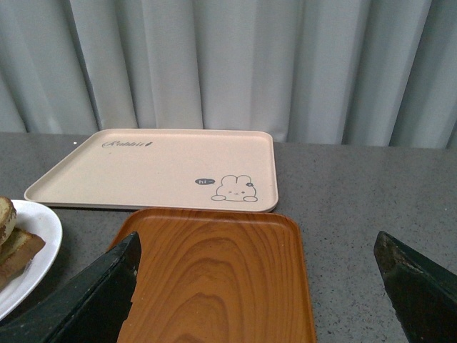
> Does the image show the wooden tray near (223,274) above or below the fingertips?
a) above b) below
b)
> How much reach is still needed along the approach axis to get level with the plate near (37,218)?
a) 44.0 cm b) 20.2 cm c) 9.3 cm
b)
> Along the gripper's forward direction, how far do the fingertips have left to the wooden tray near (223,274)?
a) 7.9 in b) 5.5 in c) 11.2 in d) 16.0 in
b)
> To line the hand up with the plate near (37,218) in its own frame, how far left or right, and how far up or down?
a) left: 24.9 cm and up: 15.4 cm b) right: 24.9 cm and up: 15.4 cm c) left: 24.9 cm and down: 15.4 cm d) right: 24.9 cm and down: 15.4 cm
c)
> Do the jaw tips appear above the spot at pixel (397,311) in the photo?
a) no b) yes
b)
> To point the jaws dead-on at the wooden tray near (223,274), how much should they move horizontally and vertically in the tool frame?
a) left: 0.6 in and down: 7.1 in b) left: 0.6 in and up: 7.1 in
a)
